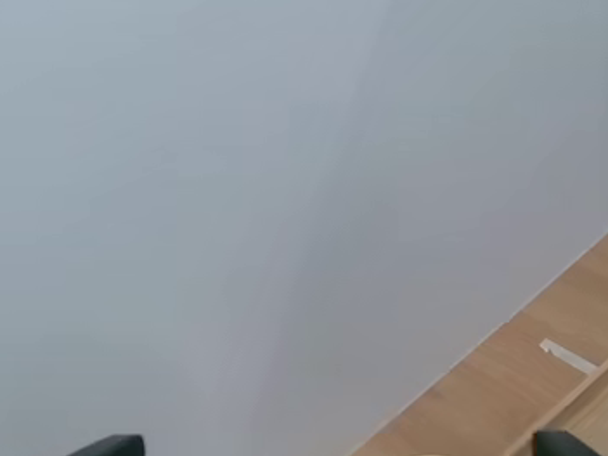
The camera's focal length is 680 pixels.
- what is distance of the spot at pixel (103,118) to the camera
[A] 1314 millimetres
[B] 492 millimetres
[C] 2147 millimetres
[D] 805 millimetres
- B
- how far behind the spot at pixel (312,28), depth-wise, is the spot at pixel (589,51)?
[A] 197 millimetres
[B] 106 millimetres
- B
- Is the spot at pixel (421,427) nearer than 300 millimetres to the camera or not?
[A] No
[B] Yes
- A
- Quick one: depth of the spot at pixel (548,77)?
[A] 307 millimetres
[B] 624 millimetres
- B
